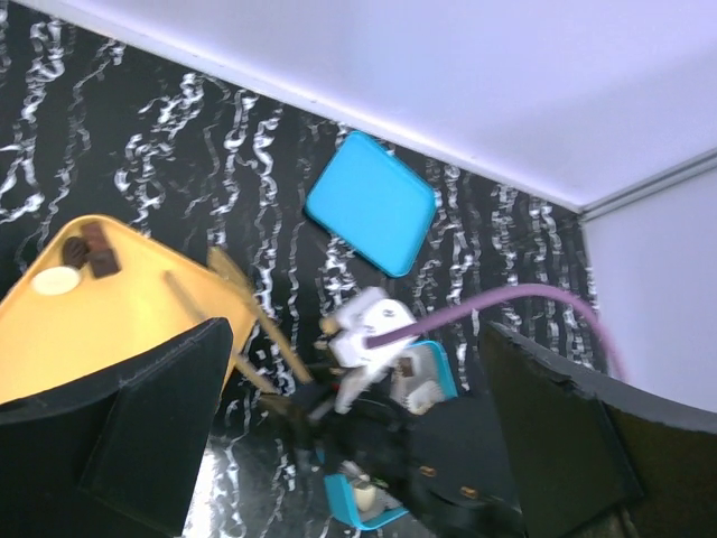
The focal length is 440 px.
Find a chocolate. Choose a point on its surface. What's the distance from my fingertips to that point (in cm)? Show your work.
Where the fingertips would meet: pixel (354, 330), depth ≈ 14.9 cm
Chocolate: pixel (75, 249), depth ≈ 44.3 cm
Ahead = object depth - fingertip depth = 44.3 - 14.9 = 29.4 cm
Right of the fingertips ≈ -28.9 cm
Down from the fingertips ≈ -4.4 cm
Total distance = sqrt(ahead^2 + right^2 + down^2) = sqrt(29.4^2 + (-28.9)^2 + (-4.4)^2) = 41.5 cm
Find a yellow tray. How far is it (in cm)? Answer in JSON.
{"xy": [61, 339], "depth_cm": 42.5}
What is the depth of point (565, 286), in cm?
86.5
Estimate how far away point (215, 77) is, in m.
0.604
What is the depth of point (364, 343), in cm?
26.0
